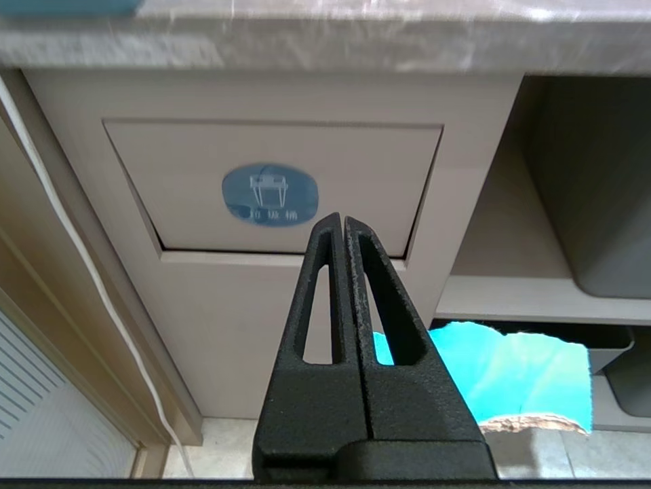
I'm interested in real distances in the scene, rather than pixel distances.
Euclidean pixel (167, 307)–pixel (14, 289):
20cm
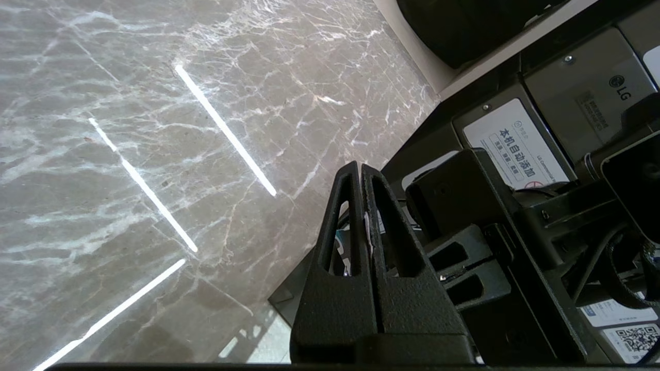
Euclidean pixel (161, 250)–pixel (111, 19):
19cm
